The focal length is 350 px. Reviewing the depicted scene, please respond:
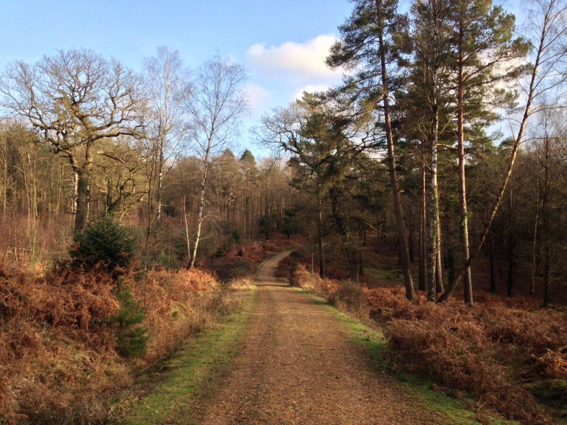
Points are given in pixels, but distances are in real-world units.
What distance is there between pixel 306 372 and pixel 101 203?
23569 mm

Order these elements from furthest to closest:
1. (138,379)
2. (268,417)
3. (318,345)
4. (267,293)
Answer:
(267,293) > (318,345) > (138,379) > (268,417)

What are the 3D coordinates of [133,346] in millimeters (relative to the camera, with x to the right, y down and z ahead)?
(-3417, 3052, 7883)

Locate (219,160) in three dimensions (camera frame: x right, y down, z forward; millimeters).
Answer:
(-3779, -3104, 20641)

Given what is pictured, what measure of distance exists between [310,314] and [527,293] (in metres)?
26.6

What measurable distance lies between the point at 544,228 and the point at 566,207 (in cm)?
208

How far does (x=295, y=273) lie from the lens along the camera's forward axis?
2506 centimetres

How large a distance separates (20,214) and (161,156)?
534 inches

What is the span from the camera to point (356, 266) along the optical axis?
26.0 metres

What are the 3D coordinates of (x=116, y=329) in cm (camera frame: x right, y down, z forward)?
(-391, 274, 815)

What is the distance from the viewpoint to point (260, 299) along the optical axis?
15.6 m

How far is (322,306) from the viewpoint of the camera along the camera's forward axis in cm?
1377

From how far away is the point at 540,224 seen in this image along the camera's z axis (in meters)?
26.8

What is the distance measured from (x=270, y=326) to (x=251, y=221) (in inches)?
1991

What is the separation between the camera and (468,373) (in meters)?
5.50

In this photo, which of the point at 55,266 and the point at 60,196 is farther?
the point at 60,196

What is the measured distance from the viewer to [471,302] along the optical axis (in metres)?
13.6

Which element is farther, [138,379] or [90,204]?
[90,204]

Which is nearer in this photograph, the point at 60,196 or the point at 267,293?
the point at 267,293

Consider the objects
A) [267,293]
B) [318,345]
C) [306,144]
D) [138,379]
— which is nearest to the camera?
[138,379]

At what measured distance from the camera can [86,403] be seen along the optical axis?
4.68 meters

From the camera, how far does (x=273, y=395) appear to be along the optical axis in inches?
203

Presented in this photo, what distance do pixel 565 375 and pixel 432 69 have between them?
11.2 metres
